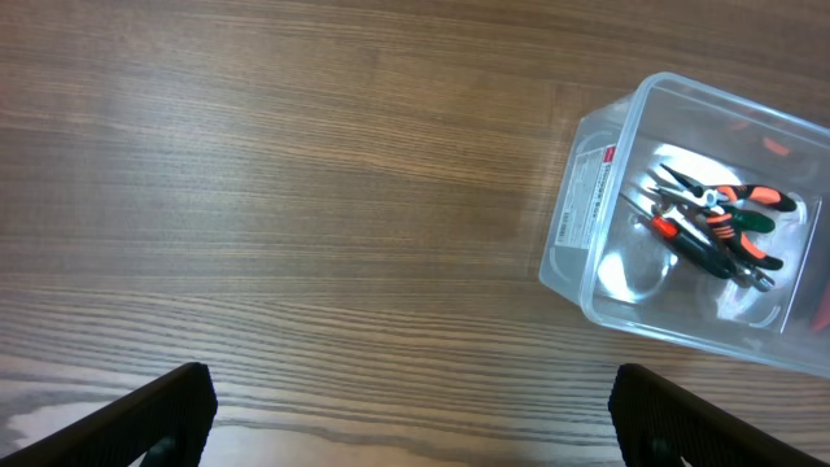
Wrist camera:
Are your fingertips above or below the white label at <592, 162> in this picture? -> Below.
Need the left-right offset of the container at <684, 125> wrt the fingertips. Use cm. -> Right by 24.2 centimeters.
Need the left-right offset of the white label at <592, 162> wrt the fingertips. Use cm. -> Right by 13.9 centimeters.
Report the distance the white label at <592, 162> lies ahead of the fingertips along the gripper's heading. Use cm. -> 25.2 centimeters.
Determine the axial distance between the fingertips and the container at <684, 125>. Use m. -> 0.312 meters.
